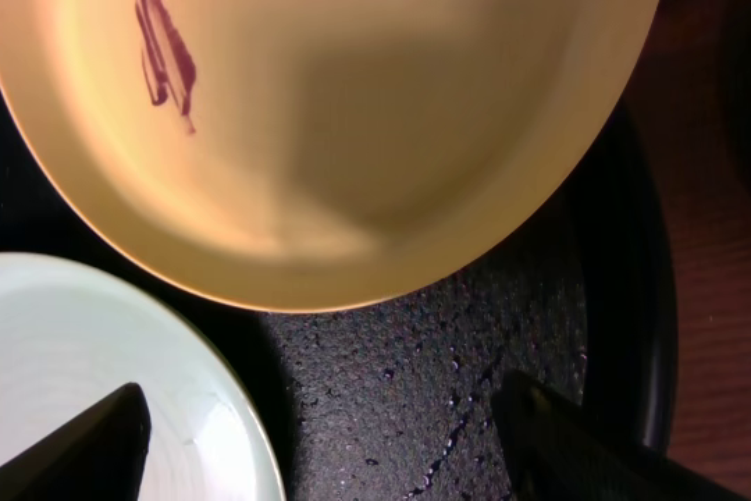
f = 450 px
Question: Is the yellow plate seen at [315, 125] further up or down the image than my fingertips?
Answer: up

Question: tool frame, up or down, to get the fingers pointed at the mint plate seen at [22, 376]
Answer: down

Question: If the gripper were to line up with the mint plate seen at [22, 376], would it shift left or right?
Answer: left

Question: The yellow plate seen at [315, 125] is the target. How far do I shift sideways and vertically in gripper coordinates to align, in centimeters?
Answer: 0.1 to the right; 4.7 up

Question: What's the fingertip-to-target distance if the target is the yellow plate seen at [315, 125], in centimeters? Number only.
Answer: 8.8

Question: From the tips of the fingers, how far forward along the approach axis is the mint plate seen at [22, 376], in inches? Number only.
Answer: 2.6

